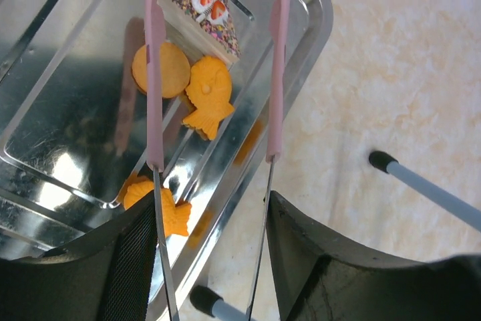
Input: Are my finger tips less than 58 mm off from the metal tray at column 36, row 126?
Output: no
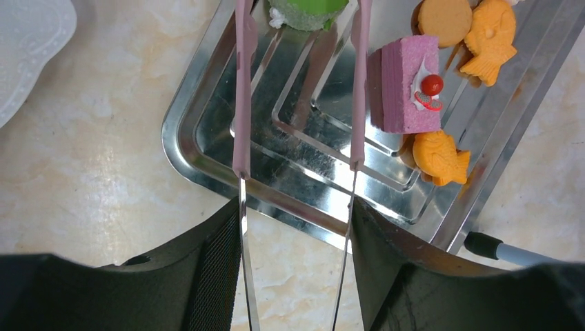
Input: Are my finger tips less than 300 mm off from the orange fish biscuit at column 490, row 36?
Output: yes
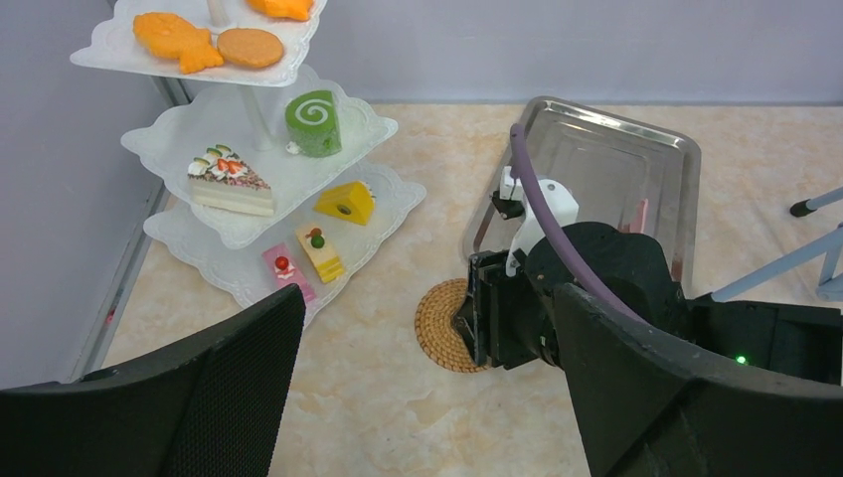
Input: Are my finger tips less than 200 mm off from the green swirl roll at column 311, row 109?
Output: no
